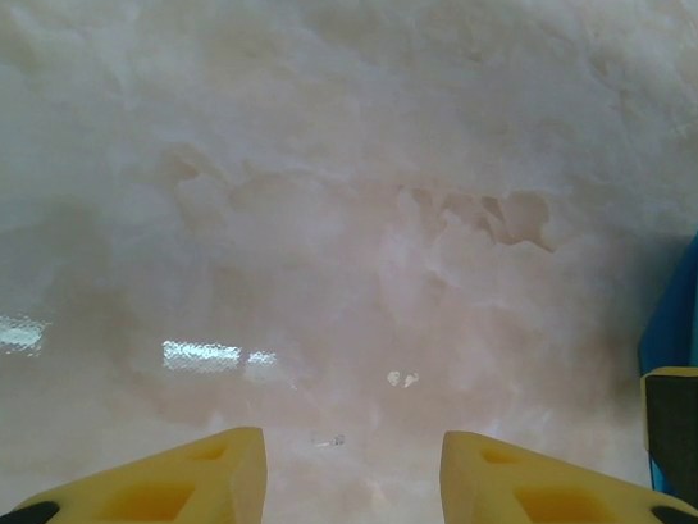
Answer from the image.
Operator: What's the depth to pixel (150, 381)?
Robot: 6.3 in.
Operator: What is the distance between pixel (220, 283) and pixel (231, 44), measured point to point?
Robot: 3.5 in.
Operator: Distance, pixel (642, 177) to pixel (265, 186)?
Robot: 8.6 in.
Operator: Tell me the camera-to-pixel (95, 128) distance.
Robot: 6.5 in.
